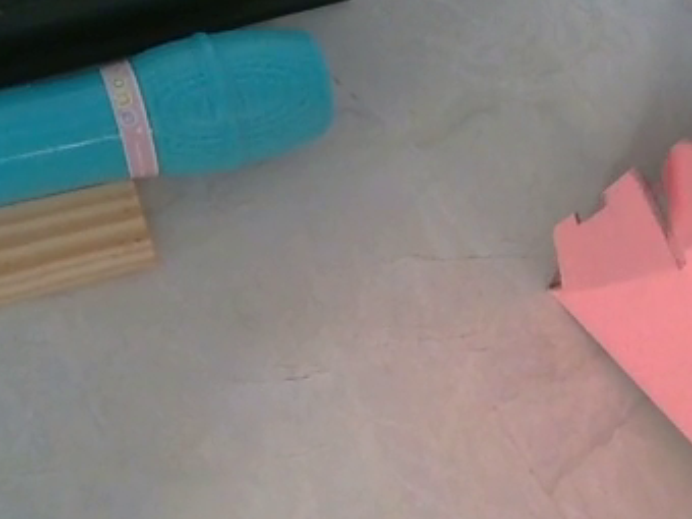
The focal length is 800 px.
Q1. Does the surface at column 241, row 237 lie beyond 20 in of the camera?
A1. no

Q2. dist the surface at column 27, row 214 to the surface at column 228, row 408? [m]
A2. About 0.092 m apart.

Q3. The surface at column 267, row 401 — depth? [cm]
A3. It's 28.6 cm away.

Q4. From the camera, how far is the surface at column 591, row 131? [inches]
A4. Depth: 13.5 in.

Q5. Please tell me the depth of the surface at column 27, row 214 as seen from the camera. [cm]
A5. I'd estimate 25.8 cm.

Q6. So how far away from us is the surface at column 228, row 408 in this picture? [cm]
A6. 28.1 cm from the camera.

